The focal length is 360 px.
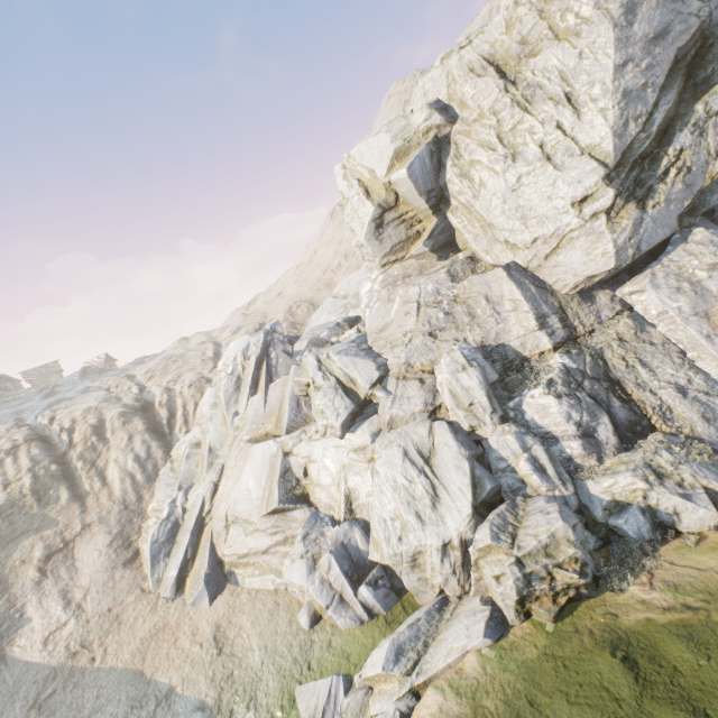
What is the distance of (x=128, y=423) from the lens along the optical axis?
31.2 meters

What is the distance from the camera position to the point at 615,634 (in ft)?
30.9

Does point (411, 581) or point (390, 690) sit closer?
point (390, 690)

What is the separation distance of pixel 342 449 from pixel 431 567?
7093 millimetres

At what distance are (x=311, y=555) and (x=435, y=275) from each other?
15988 mm

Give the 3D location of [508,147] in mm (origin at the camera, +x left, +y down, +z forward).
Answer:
(-7366, -10401, 17656)

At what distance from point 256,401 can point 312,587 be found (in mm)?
11856

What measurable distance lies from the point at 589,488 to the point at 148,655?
19.2 metres

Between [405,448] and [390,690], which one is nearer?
[390,690]

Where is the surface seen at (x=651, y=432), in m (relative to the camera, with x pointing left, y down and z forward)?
(-11.54, 2.90, 14.17)

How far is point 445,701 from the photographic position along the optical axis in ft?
32.4

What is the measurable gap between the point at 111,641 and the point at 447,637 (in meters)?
15.4

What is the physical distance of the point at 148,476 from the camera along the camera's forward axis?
25828 millimetres

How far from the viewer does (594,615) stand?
10.2 meters

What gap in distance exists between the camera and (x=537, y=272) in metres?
18.4

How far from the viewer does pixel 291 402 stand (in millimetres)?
21828

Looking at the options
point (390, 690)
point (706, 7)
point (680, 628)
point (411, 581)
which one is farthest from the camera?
point (706, 7)

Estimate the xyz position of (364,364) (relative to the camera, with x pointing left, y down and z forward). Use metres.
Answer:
(-0.28, 0.28, 19.72)

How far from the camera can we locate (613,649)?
29.5 feet

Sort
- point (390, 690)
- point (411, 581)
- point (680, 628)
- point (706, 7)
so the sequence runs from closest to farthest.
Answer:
point (680, 628), point (390, 690), point (411, 581), point (706, 7)

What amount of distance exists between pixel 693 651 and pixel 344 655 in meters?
10.2

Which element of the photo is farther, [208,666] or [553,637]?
[208,666]

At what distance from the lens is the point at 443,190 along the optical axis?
20.9 metres
